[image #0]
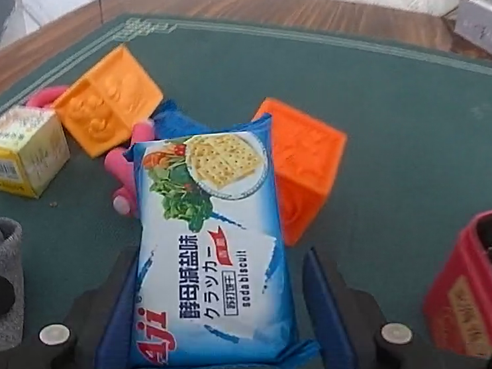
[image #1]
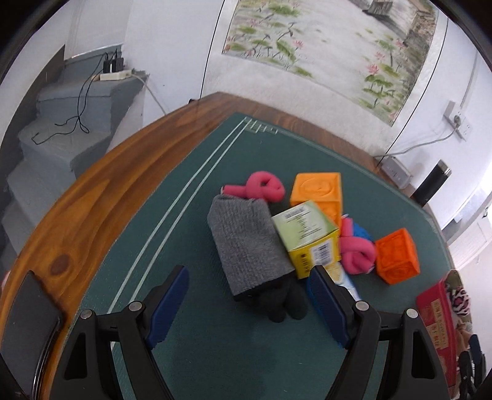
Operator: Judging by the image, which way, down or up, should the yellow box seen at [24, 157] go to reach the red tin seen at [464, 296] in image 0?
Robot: down
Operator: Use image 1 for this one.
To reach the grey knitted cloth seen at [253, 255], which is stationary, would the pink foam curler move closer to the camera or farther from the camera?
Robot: closer
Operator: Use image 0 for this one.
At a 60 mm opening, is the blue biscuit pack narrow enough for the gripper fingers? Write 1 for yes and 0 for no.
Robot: 1
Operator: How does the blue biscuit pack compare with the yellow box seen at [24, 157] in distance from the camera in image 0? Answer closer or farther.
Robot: closer
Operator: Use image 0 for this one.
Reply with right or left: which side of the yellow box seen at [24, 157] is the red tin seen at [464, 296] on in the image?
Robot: right
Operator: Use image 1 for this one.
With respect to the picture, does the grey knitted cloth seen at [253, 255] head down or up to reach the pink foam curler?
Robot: up
